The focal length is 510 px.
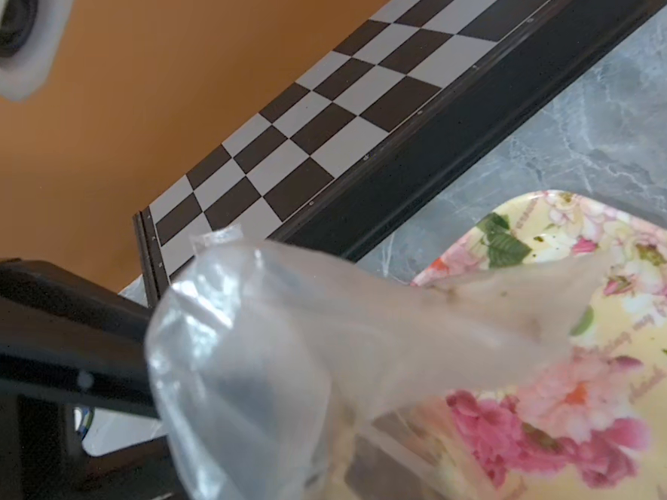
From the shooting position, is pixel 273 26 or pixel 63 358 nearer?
pixel 63 358

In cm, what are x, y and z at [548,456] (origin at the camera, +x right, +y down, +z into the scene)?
(6.5, 5.9, 17.0)

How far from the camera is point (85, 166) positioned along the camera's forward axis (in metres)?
0.40

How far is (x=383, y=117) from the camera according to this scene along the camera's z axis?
283 mm

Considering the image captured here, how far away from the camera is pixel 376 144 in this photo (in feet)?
0.88

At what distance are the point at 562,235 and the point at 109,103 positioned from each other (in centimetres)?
34.6

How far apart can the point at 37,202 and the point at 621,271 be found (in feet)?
1.33

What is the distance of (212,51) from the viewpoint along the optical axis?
1.385ft

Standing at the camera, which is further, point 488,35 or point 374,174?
point 488,35

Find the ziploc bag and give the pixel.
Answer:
(296, 357)

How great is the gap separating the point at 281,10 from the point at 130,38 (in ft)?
0.44

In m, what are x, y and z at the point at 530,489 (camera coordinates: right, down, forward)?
(0.058, 0.067, 0.166)

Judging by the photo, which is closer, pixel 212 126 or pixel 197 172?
pixel 197 172

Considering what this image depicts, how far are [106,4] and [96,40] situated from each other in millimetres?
27

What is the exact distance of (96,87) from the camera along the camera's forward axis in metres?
0.39

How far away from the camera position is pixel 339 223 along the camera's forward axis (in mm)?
265

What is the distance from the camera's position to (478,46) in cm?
28.1

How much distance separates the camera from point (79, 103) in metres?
0.39
